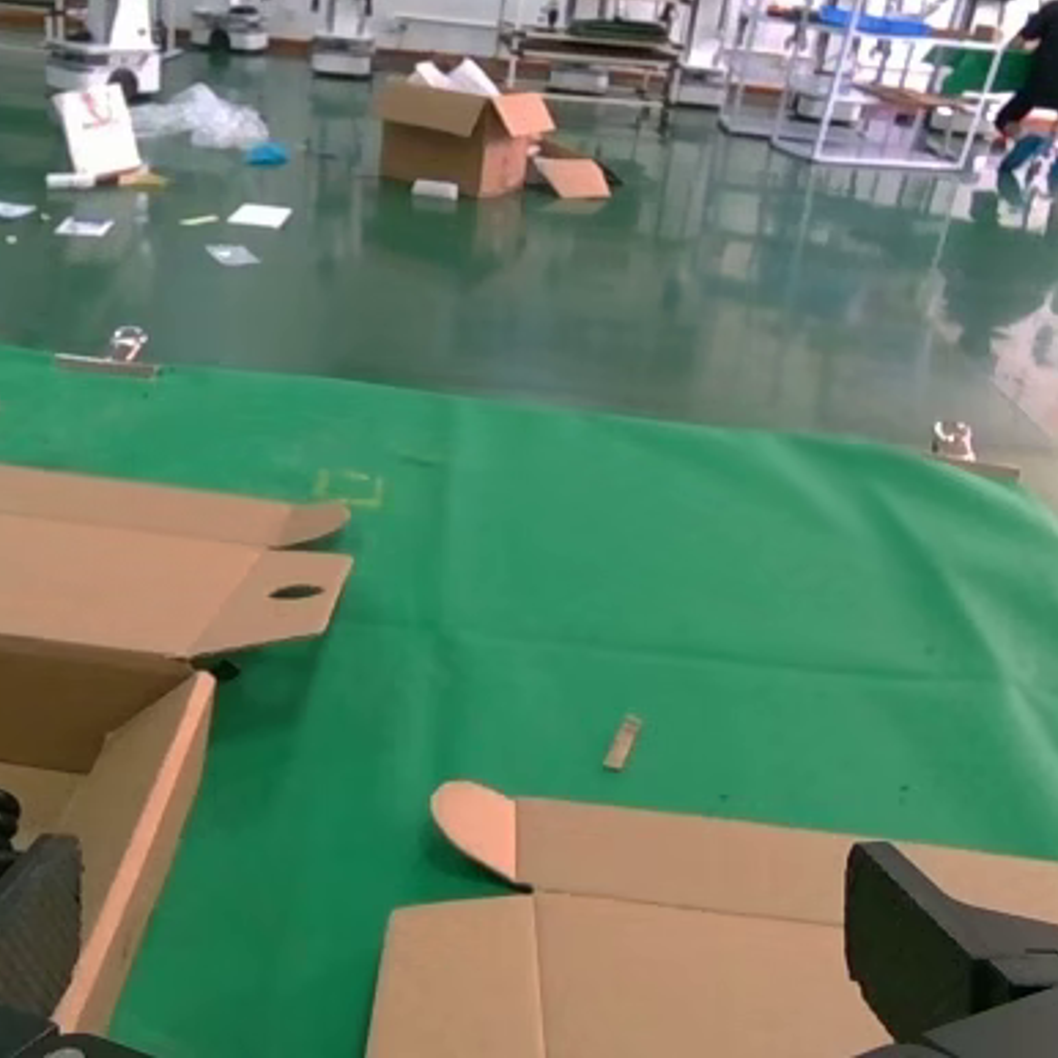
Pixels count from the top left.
(1) Do you know how wide the box at (x=459, y=138) is?
Solution: about 36 centimeters
(2) Could you tell me how long the box at (x=459, y=138) is in the real world?
Solution: about 55 centimeters
(3) What's the distance to the box at (x=459, y=138) from the camera position?
Solution: about 395 centimeters
